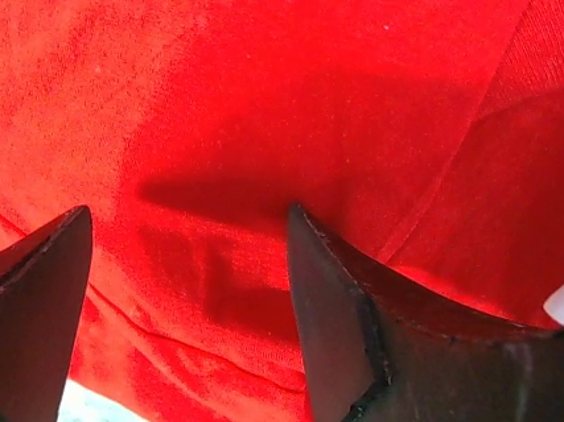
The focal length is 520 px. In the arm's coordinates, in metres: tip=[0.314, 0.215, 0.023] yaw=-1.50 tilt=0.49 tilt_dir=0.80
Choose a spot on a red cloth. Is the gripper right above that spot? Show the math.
Red cloth: pixel (182, 38)
Where the gripper would land: (195, 209)
Error right in the picture ≈ -0.003 m
Error up in the picture ≈ 0.050 m
Picture right, in the arm's axes = (cos(yaw), sin(yaw)) = (cos(-1.50), sin(-1.50)) = (0.071, -0.997)
Picture up, in the arm's axes = (-sin(yaw), cos(yaw)) = (0.997, 0.071)
Move = error right × picture right + error up × picture up = -0.003 × (0.071, -0.997) + 0.050 × (0.997, 0.071) = (0.050, 0.007) m
Target = tip + move = (0.314, 0.215) + (0.050, 0.007) = (0.364, 0.222) m
Distance to move = √(0.050² + 0.007²) = 0.050 m
Lined up (within 0.02 m)? 0.050 ≥ 0.02, so no
